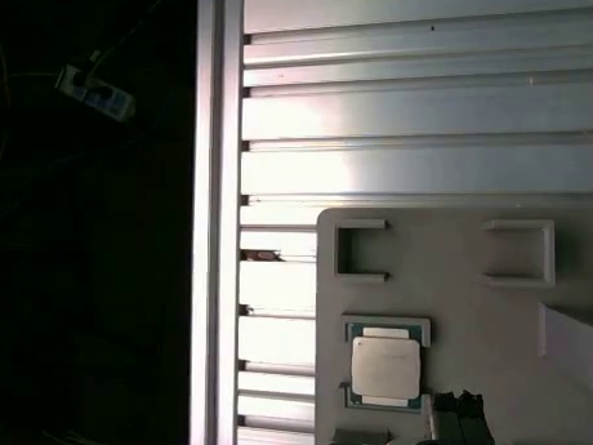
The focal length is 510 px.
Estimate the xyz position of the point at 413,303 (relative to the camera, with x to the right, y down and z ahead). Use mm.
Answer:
(76, 53, 336)

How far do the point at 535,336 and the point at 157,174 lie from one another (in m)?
1.089

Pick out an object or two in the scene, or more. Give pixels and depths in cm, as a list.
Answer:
- cpu [386, 366]: 32.5 cm
- ribbed metal table [460, 56]: 34.1 cm

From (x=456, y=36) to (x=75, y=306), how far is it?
48.80 inches

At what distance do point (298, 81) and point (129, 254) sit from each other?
3.375ft

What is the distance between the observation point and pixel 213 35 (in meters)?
0.372

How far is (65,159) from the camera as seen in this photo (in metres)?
1.336

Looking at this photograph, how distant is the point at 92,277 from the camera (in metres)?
1.305

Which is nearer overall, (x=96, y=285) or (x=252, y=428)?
(x=252, y=428)

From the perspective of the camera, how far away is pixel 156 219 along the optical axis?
1269 millimetres

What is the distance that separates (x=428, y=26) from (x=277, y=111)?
11.7 cm

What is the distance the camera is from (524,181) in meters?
0.331

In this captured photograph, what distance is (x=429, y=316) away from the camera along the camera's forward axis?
1.095 feet

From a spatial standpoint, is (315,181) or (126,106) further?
(126,106)

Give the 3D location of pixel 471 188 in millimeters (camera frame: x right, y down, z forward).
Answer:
(114, -22, 338)

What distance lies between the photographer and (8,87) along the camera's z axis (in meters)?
1.389

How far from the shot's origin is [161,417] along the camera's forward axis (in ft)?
4.100

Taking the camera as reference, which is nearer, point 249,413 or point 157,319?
point 249,413
